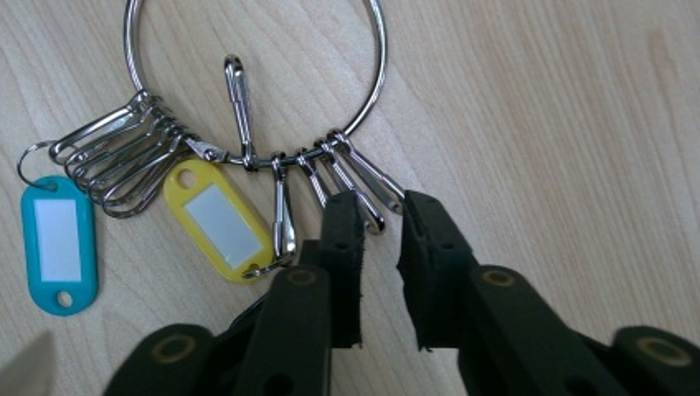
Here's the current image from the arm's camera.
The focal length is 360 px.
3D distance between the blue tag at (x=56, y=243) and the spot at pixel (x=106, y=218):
17 mm.
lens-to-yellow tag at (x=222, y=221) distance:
123 mm.
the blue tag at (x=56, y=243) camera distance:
118 mm.
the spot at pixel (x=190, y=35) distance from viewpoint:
121 mm.
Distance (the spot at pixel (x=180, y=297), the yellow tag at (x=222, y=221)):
31 mm.
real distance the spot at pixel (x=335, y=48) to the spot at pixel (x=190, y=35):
49 mm.
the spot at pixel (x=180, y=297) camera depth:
124 mm.
